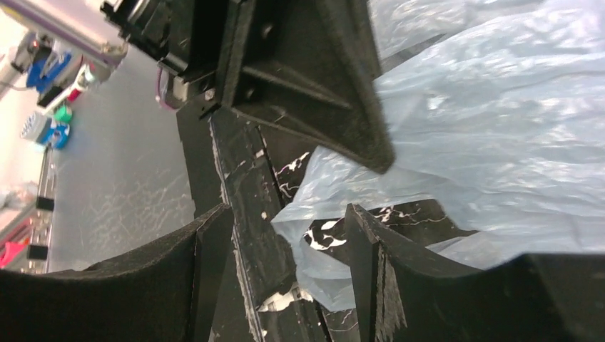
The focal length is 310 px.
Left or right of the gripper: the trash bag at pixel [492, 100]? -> right
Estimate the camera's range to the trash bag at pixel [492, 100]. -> around 4.4 in
